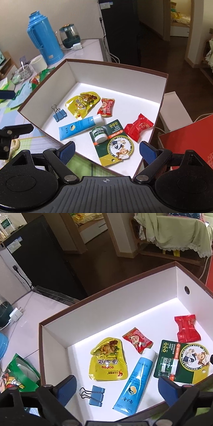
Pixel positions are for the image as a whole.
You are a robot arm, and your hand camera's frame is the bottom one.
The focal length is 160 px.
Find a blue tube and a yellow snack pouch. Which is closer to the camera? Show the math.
Blue tube: at (135, 384), depth ≈ 30.3 cm
Yellow snack pouch: at (107, 360), depth ≈ 35.1 cm
Comparison: 30.3 < 35.1
Closer to the camera: blue tube
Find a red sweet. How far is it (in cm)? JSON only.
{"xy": [187, 329], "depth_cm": 32.8}
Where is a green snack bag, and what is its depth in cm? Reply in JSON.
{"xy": [17, 376], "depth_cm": 32.7}
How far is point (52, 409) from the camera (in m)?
0.07
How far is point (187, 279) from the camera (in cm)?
31.2
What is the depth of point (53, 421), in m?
0.06
